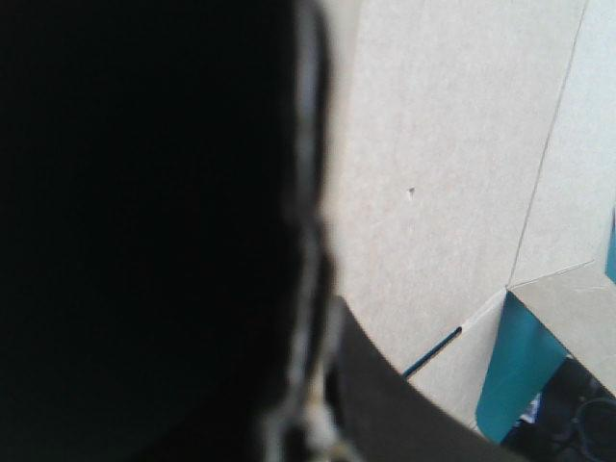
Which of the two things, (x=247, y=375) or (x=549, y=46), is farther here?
(x=549, y=46)

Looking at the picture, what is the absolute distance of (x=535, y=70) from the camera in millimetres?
214

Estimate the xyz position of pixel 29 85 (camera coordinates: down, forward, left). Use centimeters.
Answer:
(-1.8, 7.1, 4.1)

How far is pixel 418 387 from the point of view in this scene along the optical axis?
0.767 feet

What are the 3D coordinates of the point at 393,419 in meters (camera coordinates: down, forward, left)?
(0.030, 0.067, -0.012)

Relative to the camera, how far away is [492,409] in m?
0.349

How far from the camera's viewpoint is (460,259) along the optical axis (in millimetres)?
222

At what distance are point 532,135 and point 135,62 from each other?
0.692ft

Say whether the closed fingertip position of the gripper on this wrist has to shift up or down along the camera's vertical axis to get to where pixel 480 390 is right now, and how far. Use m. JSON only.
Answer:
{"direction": "down", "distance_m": 0.092}

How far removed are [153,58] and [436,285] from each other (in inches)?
6.45

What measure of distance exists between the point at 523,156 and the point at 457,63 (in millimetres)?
98

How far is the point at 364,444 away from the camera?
61 mm

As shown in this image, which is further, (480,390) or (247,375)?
(480,390)

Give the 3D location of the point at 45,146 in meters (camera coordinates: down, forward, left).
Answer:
(-0.010, 0.076, 0.041)

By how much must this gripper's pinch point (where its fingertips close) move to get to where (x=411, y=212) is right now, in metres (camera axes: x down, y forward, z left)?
(-0.030, 0.052, -0.037)

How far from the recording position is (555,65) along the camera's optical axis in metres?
0.231

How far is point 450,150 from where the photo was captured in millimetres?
178

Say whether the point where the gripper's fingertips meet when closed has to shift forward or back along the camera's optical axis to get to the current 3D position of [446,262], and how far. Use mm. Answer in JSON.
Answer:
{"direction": "forward", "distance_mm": 90}

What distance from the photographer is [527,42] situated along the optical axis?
19.8 cm

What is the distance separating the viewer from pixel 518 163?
9.32 inches

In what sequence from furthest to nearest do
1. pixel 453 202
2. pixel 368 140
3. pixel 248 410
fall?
pixel 453 202, pixel 368 140, pixel 248 410

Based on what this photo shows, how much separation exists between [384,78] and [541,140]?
15.4 centimetres

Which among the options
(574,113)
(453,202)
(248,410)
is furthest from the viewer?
(574,113)

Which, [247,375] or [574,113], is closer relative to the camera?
[247,375]

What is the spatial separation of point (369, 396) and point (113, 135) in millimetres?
61

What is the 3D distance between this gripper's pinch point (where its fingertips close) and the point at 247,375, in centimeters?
4.0
